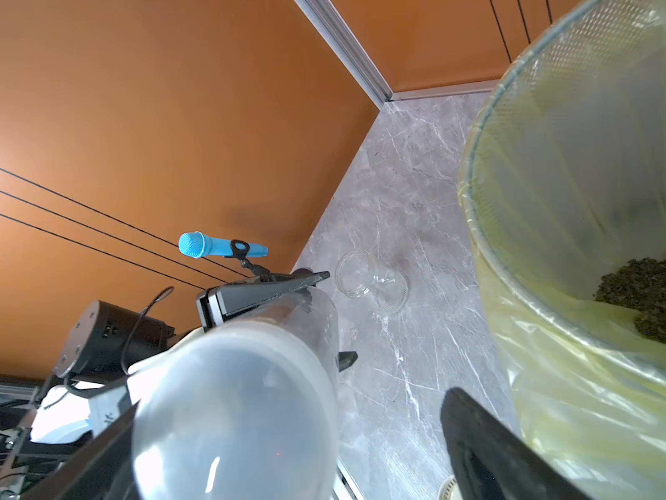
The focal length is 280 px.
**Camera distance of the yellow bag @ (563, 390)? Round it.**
0.15 m

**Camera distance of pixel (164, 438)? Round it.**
0.06 m

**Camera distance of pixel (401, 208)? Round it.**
0.62 m

